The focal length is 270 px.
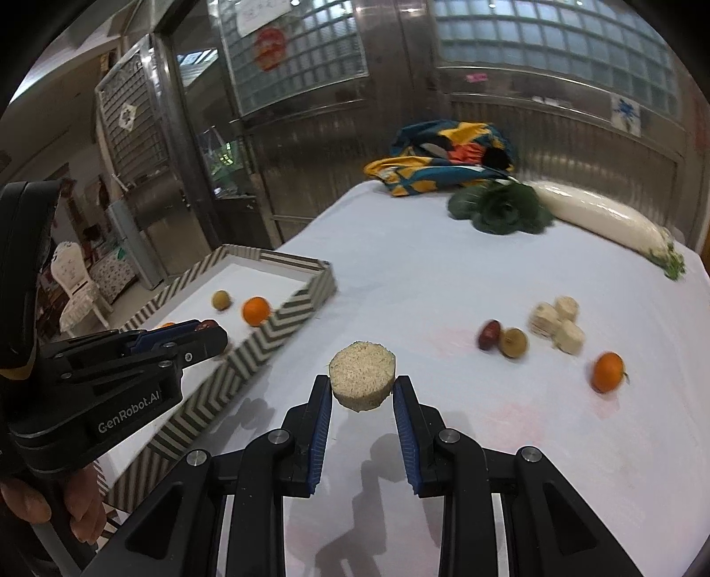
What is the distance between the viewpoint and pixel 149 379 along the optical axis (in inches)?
3.28

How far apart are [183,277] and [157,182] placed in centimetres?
183.6

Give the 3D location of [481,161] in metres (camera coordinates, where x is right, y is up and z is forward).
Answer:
(0.266, 0.327, 0.473)

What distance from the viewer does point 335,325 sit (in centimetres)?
26.9

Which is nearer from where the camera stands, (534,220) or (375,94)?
(534,220)

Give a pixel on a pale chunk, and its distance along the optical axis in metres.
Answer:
[362,375], 0.115 metres

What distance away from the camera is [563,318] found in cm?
21.2

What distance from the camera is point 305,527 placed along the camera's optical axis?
135 mm

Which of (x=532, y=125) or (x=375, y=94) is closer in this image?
(x=532, y=125)

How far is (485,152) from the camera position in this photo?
461 millimetres

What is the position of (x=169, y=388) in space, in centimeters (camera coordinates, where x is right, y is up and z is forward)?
(-8.0, -3.1, 9.4)

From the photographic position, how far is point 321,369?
0.231m

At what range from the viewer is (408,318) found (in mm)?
259

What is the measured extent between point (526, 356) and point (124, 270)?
3.590 m

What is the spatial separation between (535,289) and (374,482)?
0.252 meters

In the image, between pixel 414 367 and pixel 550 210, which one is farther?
pixel 550 210

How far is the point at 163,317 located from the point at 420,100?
72.5cm

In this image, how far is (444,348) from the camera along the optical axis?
0.739 ft
